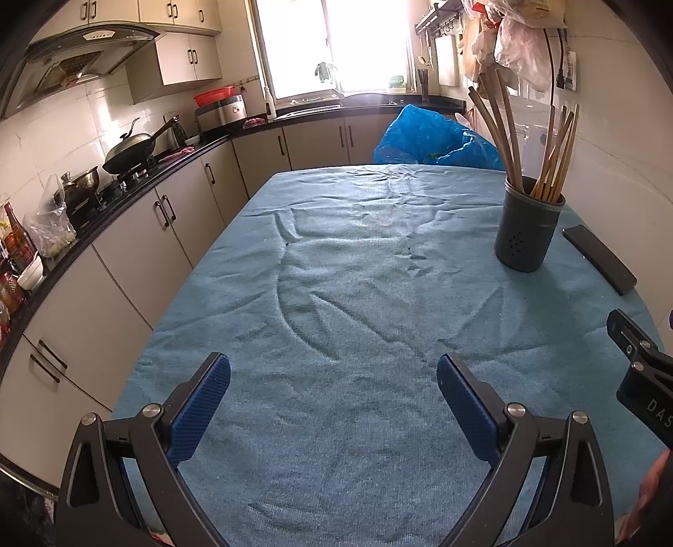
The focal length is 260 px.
### Which lies at a shorter distance from the camera: the spot at pixel (x=311, y=151) or the spot at pixel (x=162, y=208)? Answer in a sentence.
The spot at pixel (x=162, y=208) is closer to the camera.

### Depth-wise, which is further back, the spot at pixel (x=385, y=199) or the spot at pixel (x=387, y=180)? Answer in a sentence.
My answer is the spot at pixel (x=387, y=180).

### Of the two, the spot at pixel (x=288, y=329) and the spot at pixel (x=362, y=226), which one is farther back? Answer in a sentence.
The spot at pixel (x=362, y=226) is the farther one.

### Please determine how far apart the spot at pixel (x=362, y=226) and the spot at pixel (x=385, y=199) are. Give it in cm. Roughly is fine. Tell me briefly.
Roughly 10 centimeters in a straight line.

### Looking at this photo, what's the depth of the spot at pixel (x=348, y=205)? Give it in cm. Roughly is fine. Tell me briefly.
Estimated at 42 centimeters.

